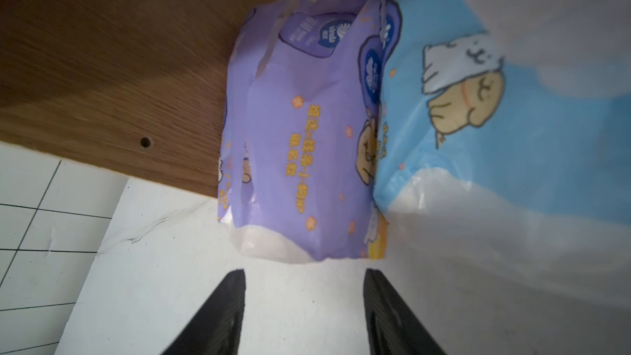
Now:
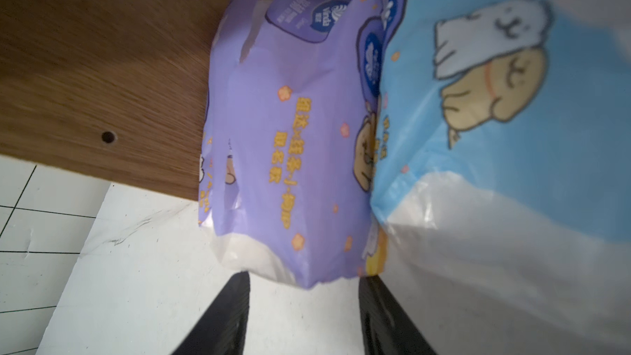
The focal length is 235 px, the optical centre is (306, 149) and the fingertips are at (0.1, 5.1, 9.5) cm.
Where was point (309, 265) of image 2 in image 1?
[320, 242]
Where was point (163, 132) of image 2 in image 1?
[190, 137]
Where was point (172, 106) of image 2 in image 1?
[196, 113]
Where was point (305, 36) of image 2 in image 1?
[314, 52]
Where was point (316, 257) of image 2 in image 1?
[326, 235]
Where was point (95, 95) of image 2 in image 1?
[135, 106]
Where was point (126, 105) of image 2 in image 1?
[160, 114]
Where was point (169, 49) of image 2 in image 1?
[193, 63]
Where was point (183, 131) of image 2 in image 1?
[205, 136]
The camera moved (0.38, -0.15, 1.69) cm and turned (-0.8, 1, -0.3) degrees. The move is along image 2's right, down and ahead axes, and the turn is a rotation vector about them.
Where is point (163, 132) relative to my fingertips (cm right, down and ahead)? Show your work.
Match in image 1: (190, 137)
Lens distortion: small
Corrected for the turn = (190, 137) rotated by (0.8, -1, 0.3) degrees = (185, 133)
Shift in x = 185 − 163 = 22 px
Pixels from centre = 185 − 306 = -121 px
Depth = (focal length × move right − pixels from centre × move ahead) ÷ shift = (235 × 0.38 − (-121) × 1.69) ÷ 22 = (89.3 − (-204.49)) ÷ 22 = 293.79 ÷ 22 = 13.4 cm
Right of the camera = (x − centre x) × depth ÷ focal length = (163 − 306) × 13.4 ÷ 235 = -8.2 cm
Down from the camera = (y − centre y) × depth ÷ focal length = (132 − 149) × 13.4 ÷ 235 = -1.0 cm
Offset = (right, down, depth) − fingertips = (-8.2, -1.0, 13.4) − (0.1, 5.1, 9.5) = (-8.3, -6.1, 3.9) cm
Between the fingers? no
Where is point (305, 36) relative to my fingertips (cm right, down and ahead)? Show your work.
Match in image 1: (314, 52)
Lens distortion: small, but non-square pixels can throw off triangulation
Depth ≈ 9.4 cm
Right of the camera ≈ 0.0 cm
Down from the camera ≈ -4.2 cm
Offset = (right, down, depth) − fingertips = (0.0, -4.2, 9.4) − (0.1, 5.1, 9.5) = (-0.1, -9.3, -0.1) cm
Between the fingers? no
